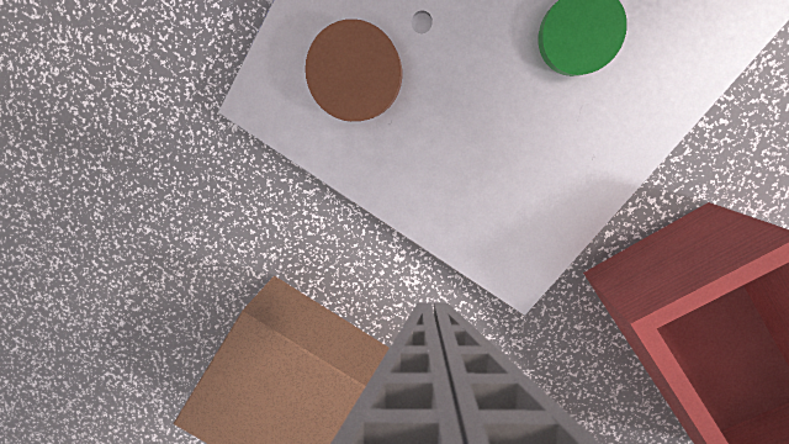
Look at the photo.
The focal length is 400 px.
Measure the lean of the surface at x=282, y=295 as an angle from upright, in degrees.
0
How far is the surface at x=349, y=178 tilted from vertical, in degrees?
90
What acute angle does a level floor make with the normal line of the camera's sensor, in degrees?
73
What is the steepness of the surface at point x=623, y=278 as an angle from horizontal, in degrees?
90
